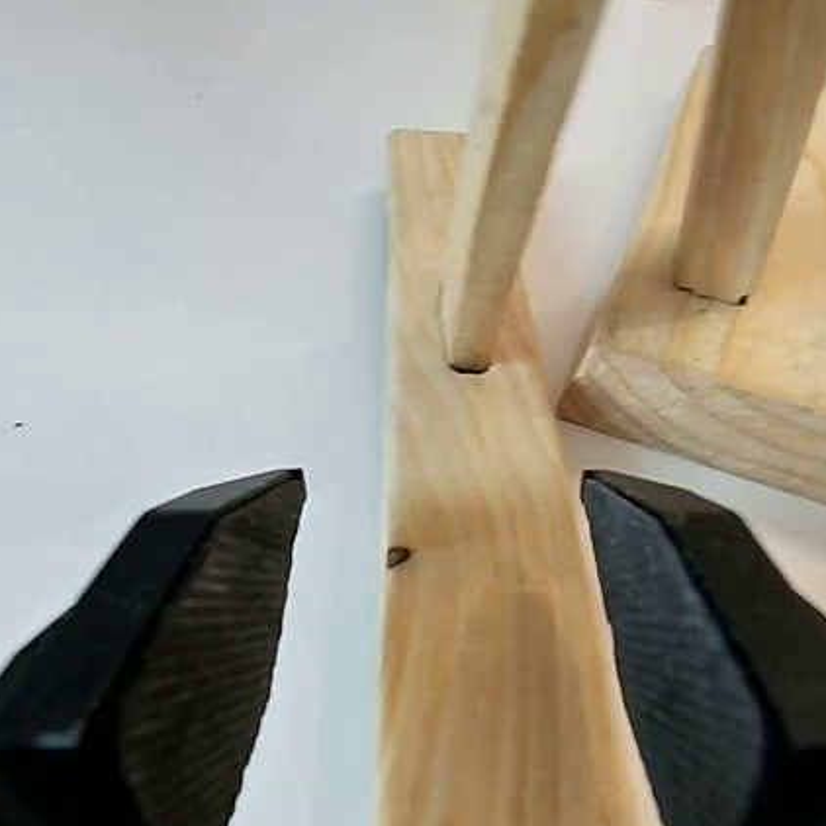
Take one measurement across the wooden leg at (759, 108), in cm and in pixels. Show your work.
Real size ≈ 2.0 cm
Edge pixels: (711, 94), (809, 123)
Size in pixels = √((809 − 711)² + (123 − 94)²) = 102 px
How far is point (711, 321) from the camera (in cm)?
14.1
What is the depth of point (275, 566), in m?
0.086
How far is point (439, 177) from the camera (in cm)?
19.6
